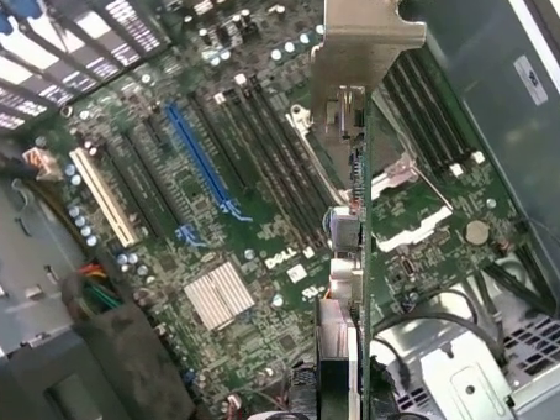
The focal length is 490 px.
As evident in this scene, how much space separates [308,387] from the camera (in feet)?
0.441

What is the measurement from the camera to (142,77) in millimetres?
409

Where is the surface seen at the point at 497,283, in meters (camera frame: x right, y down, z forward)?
(0.189, 0.064, 0.405)

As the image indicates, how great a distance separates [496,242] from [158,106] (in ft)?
0.980

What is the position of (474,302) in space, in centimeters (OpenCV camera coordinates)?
(16.8, 7.9, 40.4)

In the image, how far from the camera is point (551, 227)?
1.148 feet

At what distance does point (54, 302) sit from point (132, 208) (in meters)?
0.101

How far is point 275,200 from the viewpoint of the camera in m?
0.392

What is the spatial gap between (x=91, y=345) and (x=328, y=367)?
211 millimetres

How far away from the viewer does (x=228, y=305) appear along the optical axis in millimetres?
393

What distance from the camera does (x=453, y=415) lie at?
12.23 inches

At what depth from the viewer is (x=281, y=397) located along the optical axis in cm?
38.8

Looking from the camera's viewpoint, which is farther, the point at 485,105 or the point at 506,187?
the point at 506,187

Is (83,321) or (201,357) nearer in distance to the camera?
(83,321)

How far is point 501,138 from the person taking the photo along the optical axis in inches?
14.05

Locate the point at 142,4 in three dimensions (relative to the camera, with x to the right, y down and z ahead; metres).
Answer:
(-0.091, -0.137, 0.339)

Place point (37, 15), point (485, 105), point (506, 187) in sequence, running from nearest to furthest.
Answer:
point (37, 15)
point (485, 105)
point (506, 187)

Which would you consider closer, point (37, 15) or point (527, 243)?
point (37, 15)

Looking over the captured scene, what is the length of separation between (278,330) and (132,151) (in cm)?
18.6

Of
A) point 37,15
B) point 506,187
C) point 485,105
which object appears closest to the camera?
point 37,15

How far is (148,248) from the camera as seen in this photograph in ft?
1.327

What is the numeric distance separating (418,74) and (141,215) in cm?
25.3

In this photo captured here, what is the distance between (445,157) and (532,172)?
0.073 metres
